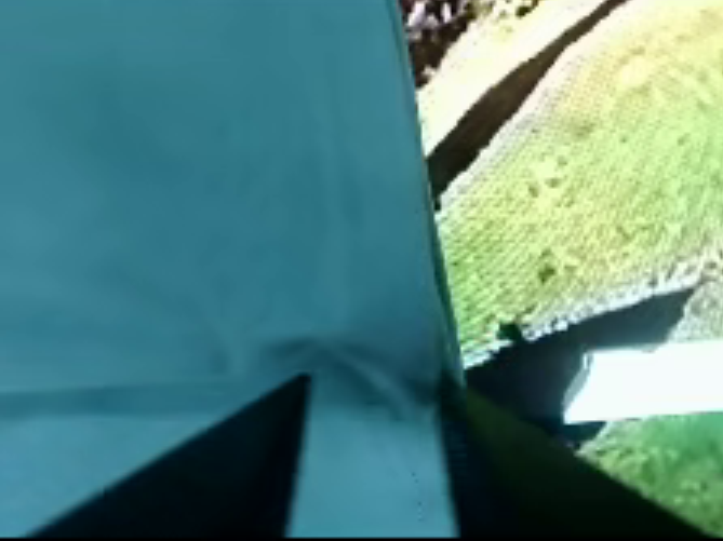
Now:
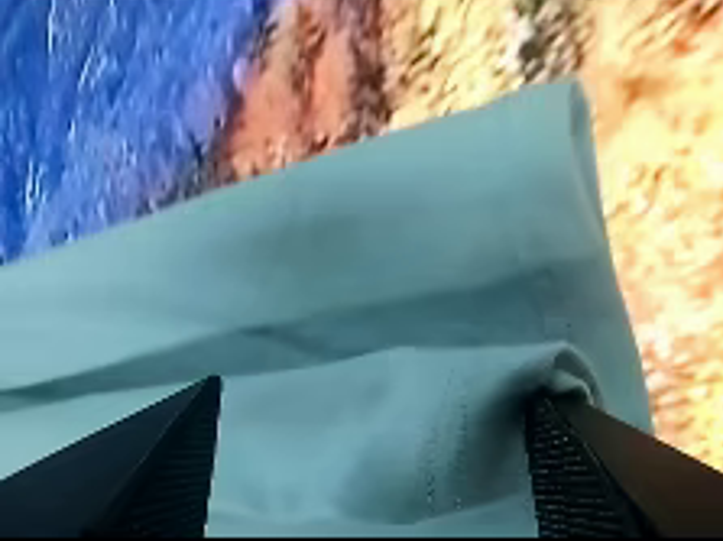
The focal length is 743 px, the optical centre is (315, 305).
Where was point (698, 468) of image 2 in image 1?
on the gripper
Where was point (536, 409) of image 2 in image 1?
on the gripper
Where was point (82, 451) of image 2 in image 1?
on the gripper
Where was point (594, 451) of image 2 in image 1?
on the gripper
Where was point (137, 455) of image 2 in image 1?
on the gripper
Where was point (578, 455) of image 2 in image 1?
on the gripper
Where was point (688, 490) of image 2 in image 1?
on the gripper
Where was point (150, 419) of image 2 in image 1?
on the gripper
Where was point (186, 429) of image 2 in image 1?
on the gripper
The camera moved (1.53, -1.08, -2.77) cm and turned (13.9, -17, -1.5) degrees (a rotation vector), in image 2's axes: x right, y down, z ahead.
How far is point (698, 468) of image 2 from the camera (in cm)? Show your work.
In image 1: it moves with the camera, so can't triangulate
Depth ≈ 11.6 cm
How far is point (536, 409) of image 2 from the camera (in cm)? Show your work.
In image 1: it moves with the camera, so can't triangulate
Depth ≈ 15.6 cm
